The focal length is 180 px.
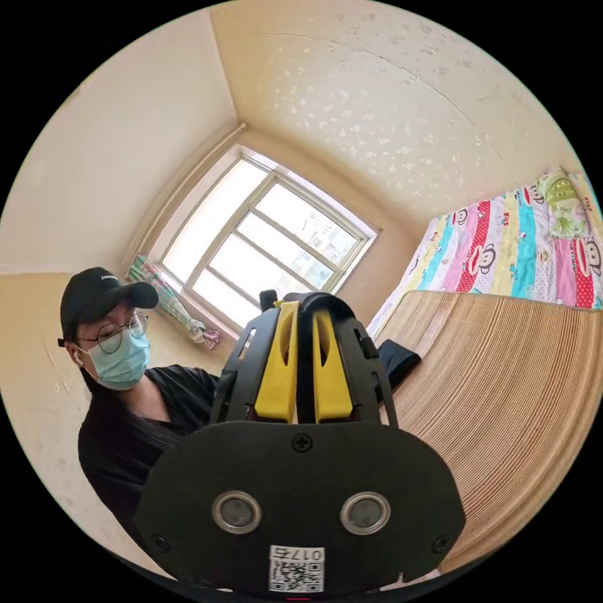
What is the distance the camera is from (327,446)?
0.142 ft

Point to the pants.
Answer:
(396, 363)

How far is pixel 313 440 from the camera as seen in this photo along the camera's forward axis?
1.77 inches

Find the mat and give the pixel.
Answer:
(516, 389)

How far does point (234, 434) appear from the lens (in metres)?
0.045

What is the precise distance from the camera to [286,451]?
0.042 m

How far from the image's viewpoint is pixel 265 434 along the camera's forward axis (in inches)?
1.83
